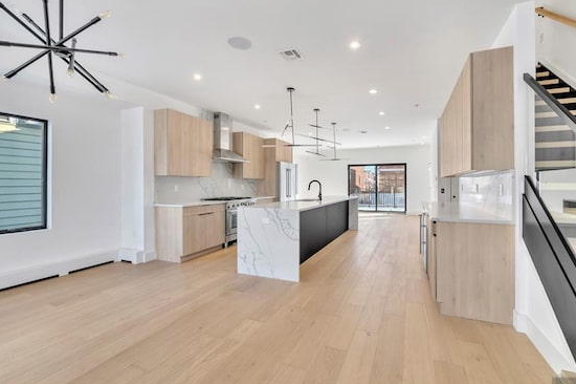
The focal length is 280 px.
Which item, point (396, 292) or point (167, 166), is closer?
point (396, 292)

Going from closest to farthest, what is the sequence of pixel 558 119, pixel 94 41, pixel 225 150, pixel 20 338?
pixel 558 119 → pixel 20 338 → pixel 94 41 → pixel 225 150

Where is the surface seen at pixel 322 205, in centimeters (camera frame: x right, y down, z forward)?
(54, 20, 454)

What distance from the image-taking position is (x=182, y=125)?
498 centimetres

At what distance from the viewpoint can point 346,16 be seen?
258 centimetres

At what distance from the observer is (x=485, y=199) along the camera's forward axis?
143 inches

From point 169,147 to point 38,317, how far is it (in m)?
2.85

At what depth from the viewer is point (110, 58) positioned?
3474 mm

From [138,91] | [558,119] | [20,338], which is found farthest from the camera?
[138,91]

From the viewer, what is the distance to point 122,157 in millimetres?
4832

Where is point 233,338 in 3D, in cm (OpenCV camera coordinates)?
(-45, 118, 233)

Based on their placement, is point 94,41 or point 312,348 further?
point 94,41

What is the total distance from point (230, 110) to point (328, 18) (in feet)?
12.2

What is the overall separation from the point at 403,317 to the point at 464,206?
225 centimetres

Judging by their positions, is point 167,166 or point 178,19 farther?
point 167,166

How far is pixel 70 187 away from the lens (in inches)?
162

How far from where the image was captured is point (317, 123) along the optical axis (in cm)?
695

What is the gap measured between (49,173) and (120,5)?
2.76 m

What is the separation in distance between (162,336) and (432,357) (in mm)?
2081

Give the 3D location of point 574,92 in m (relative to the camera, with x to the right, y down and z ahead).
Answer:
(3.34, -1.16, 3.31)

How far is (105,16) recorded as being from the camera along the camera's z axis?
1771 mm

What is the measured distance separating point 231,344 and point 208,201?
348 centimetres

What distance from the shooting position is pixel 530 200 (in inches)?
86.6
